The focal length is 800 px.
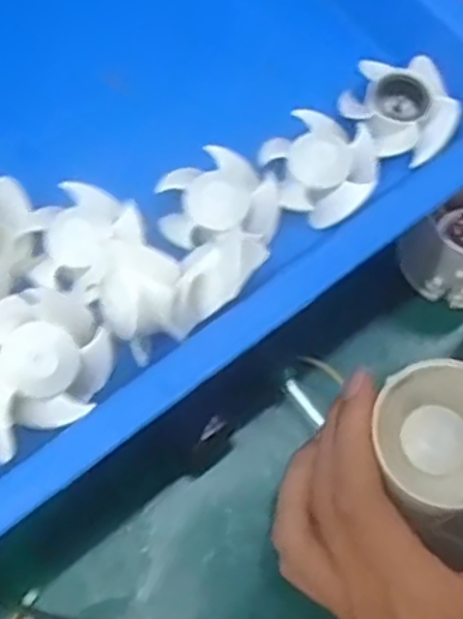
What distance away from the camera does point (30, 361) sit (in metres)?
0.254

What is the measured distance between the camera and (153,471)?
0.347 m

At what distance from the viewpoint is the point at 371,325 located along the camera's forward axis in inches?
14.47

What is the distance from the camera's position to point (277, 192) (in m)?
0.301

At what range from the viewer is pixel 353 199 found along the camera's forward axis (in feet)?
0.991

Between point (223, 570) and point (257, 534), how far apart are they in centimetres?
2.0

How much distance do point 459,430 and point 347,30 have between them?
177mm

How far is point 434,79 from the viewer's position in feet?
1.034

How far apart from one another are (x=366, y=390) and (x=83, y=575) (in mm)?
145

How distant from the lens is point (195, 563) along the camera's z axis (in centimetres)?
32.9

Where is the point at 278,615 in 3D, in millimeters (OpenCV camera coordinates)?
(19, 124, 324)

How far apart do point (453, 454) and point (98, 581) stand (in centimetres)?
15.3

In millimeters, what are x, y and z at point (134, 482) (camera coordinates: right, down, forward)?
(-42, 74, 344)

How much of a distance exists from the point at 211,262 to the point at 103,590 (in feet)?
0.487

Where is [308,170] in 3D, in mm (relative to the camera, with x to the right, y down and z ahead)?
(29, -52, 301)

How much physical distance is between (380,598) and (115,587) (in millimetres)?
119

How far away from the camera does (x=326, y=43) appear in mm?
355

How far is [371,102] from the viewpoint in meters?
0.314
